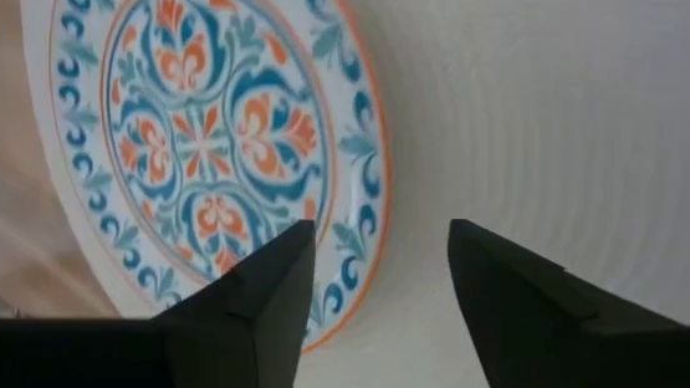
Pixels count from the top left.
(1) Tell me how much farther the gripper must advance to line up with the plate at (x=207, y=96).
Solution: 80 mm
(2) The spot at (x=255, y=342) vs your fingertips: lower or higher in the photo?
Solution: Lower
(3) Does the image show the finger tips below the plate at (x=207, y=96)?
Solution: Yes
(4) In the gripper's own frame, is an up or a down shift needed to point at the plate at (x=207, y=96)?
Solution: Up
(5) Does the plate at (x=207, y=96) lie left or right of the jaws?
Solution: Left
